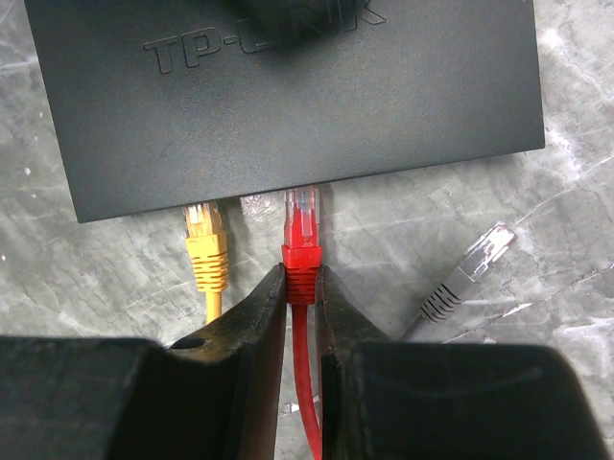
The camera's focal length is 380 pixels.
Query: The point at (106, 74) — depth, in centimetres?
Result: 12.6 centimetres
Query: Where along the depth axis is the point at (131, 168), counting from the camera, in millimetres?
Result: 130 millimetres
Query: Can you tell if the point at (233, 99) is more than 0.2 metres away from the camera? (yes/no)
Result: no
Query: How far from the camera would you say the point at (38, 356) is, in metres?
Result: 0.033 metres
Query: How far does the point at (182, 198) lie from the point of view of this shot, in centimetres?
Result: 12.9 centimetres
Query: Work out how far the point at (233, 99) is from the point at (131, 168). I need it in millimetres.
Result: 44 millimetres
